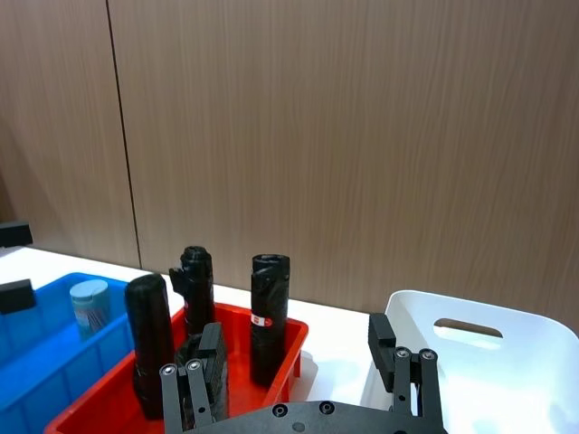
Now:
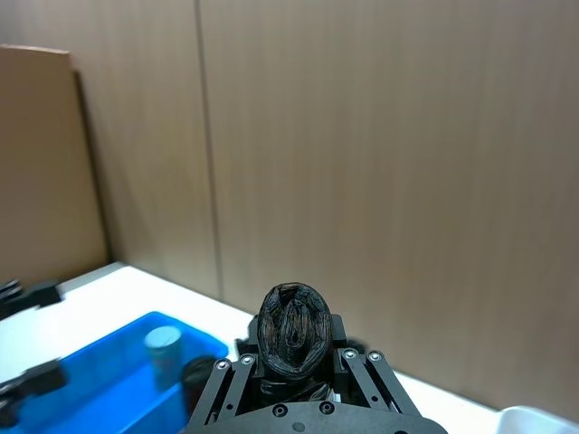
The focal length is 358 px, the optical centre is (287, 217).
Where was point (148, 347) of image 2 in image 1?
[75, 298]
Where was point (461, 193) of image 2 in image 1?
[355, 138]
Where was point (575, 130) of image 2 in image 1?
[430, 83]
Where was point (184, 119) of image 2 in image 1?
[94, 83]
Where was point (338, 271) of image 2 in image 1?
[257, 220]
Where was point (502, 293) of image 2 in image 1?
[389, 218]
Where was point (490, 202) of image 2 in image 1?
[376, 143]
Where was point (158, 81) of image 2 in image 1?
[62, 42]
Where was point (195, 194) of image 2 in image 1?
[109, 160]
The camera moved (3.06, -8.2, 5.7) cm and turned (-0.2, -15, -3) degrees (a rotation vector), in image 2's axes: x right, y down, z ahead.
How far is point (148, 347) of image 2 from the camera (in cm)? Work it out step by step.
In image 1: (75, 298)
Lens distortion: small
Corrected for the turn = (75, 298) rotated by (0.2, 15, 3) degrees = (184, 280)
Disparity in y = 280 - 347 = -67 px
Pixels from centre = 280 - 217 = 63 px
Depth = (focal length * move down - pixels from centre * move ahead) / disparity = (358 * (-8.2) - 63 * 5.7) / (-67) = (-2935.6 - 359.1) / (-67) = -3294.7 / (-67) = 49.2 cm
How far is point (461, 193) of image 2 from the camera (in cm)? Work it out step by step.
In image 1: (355, 138)
Lens distortion: small
Corrected for the turn = (355, 138) rotated by (0.2, 15, 3) degrees = (464, 136)
Disparity in y = 136 - 193 = -57 px
Pixels from centre = 136 - 217 = -81 px
Depth = (focal length * move down - pixels from centre * move ahead) / disparity = (358 * (-8.2) - (-81) * 5.7) / (-57) = (-2935.6 - (-461.7)) / (-57) = -2473.9 / (-57) = 43.4 cm
